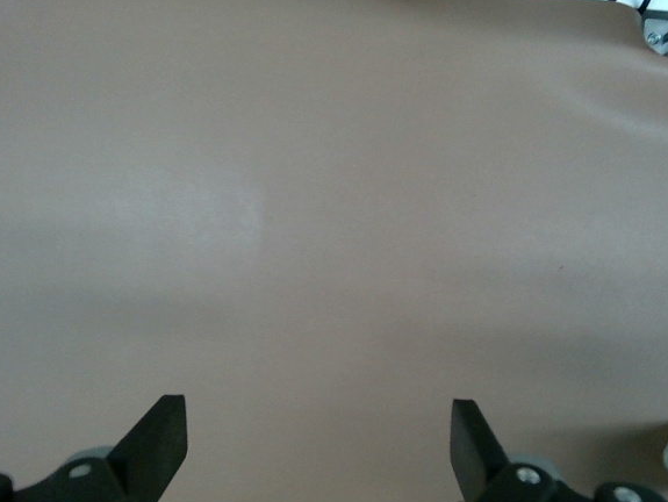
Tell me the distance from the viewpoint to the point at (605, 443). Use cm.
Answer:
47.0cm
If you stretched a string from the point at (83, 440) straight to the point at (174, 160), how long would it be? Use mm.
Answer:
331mm
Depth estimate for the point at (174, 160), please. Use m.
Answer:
0.497m
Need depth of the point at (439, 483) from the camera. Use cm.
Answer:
48.2cm
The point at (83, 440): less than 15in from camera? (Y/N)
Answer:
N
